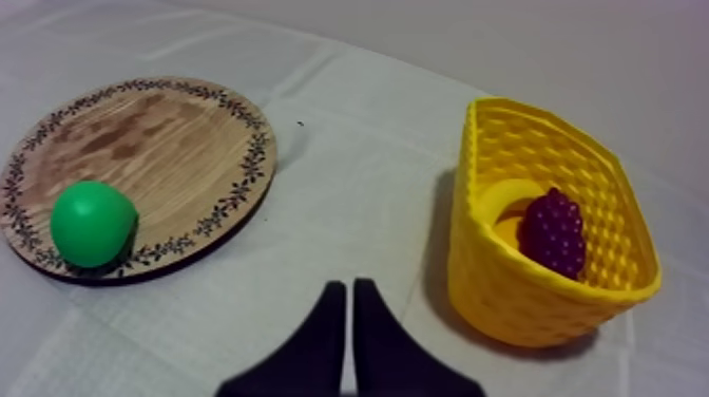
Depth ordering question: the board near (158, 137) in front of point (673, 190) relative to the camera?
Yes.

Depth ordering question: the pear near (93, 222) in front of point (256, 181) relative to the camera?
Yes.

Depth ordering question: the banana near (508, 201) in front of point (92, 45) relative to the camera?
Yes.

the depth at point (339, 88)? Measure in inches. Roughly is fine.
About 21 in.

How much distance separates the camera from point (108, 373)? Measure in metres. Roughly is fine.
About 0.22 m.

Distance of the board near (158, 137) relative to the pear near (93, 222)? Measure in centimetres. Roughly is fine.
About 18 cm.

